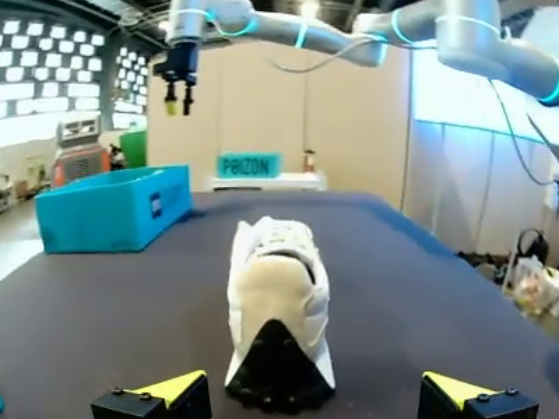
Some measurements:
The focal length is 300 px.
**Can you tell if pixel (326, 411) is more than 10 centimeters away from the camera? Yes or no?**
yes

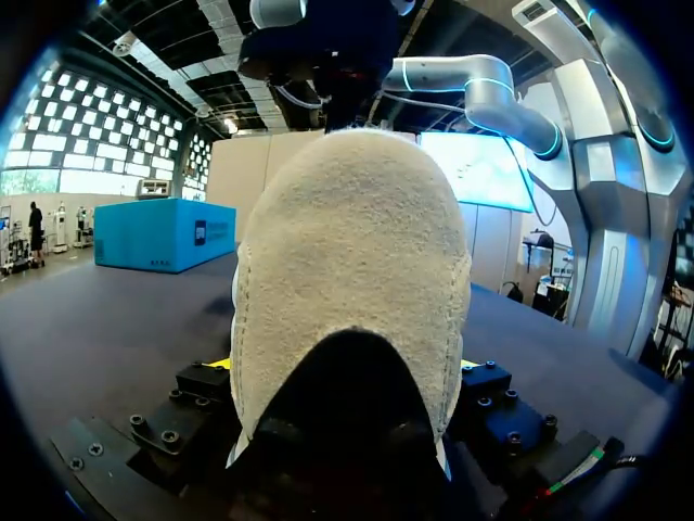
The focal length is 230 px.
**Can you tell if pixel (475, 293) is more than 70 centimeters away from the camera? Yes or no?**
no

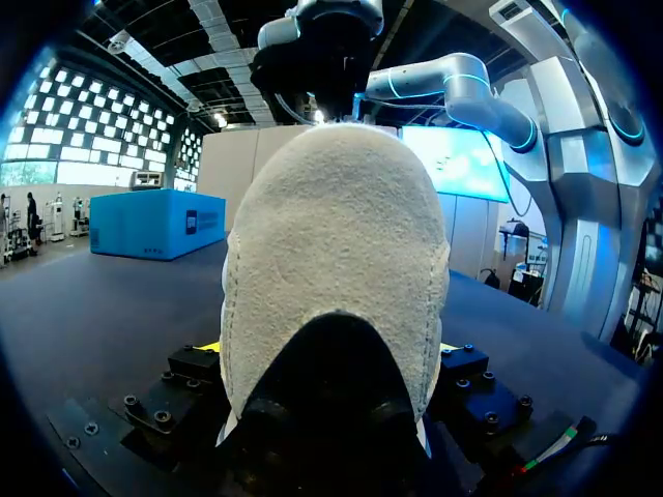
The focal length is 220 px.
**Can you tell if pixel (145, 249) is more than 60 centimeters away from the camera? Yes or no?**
no

